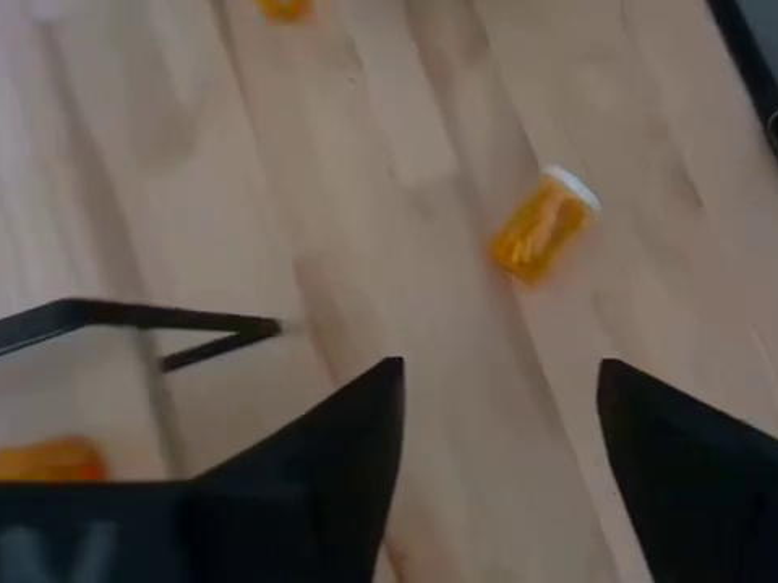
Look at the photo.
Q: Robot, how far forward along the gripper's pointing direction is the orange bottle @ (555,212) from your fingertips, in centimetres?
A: Roughly 26.3 cm.
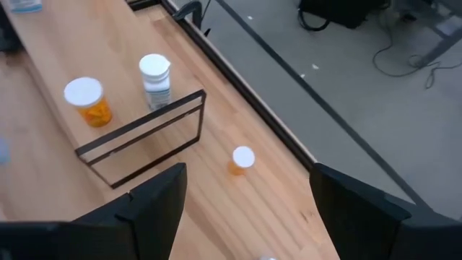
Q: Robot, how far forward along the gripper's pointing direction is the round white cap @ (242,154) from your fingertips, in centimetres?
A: Roughly 32.7 cm.
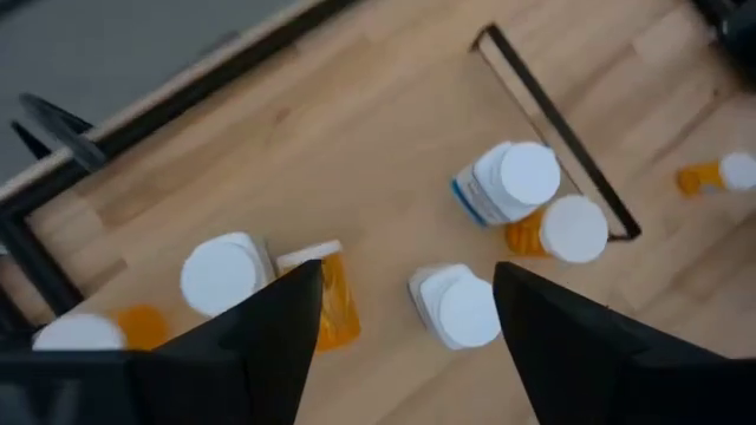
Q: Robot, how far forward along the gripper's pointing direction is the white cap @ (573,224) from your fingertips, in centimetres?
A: Roughly 13.4 cm.
